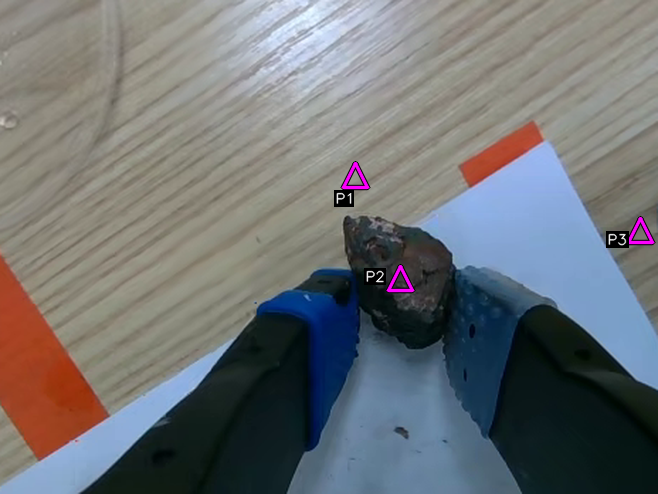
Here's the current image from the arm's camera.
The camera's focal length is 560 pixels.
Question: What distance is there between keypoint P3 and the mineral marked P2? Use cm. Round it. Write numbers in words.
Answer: five centimetres

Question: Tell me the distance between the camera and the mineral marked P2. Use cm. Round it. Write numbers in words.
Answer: thirteen centimetres

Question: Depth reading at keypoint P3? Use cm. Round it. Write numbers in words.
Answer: twelve centimetres

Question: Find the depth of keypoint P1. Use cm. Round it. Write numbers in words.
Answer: thirteen centimetres

